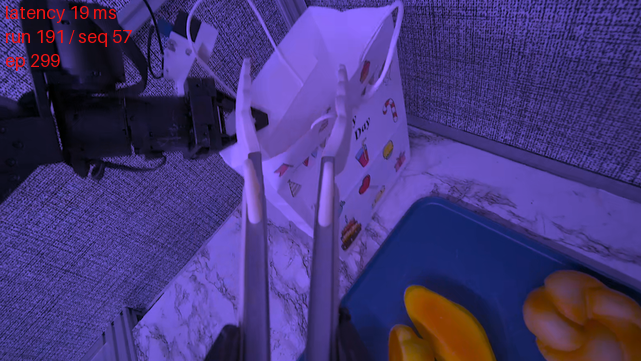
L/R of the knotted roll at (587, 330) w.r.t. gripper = right
